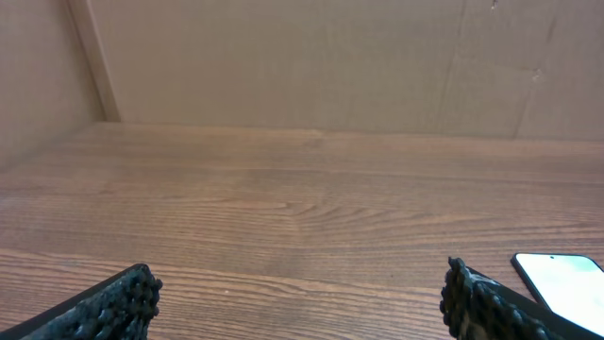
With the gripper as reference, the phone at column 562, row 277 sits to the right.
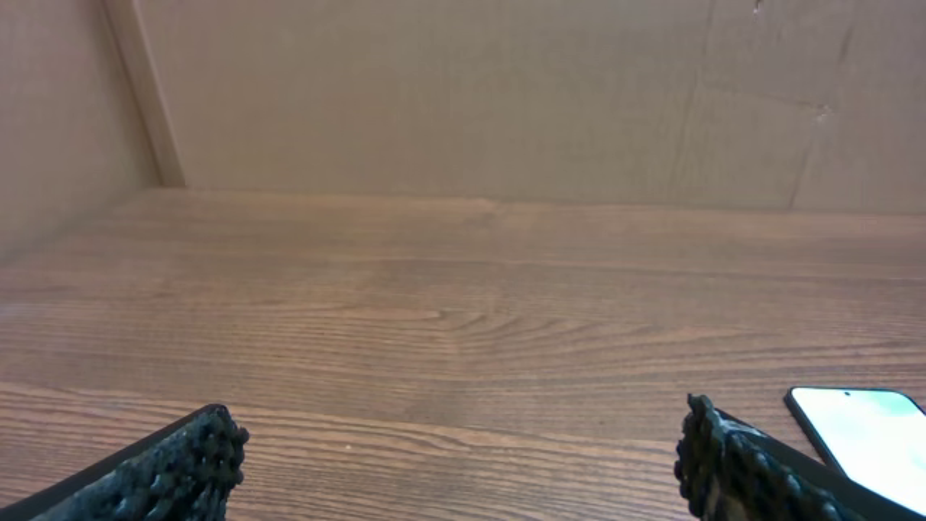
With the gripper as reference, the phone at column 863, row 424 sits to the right.
